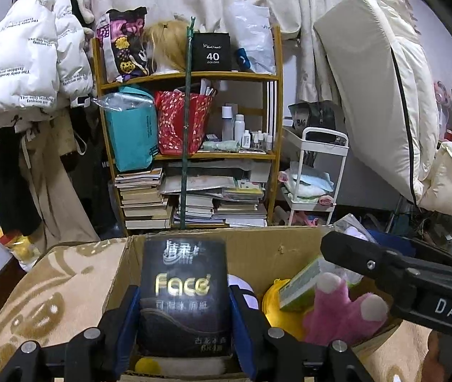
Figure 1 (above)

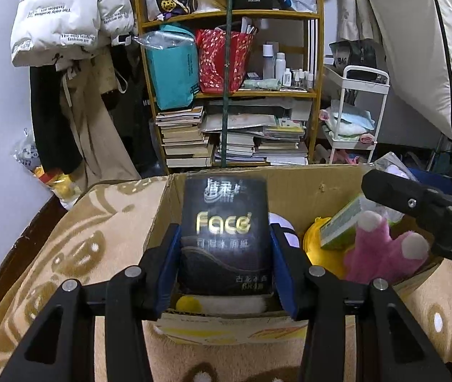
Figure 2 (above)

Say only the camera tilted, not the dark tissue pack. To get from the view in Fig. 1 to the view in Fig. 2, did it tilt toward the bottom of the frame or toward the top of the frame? toward the bottom of the frame
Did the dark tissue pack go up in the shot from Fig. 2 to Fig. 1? no
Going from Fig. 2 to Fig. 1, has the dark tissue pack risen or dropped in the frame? dropped
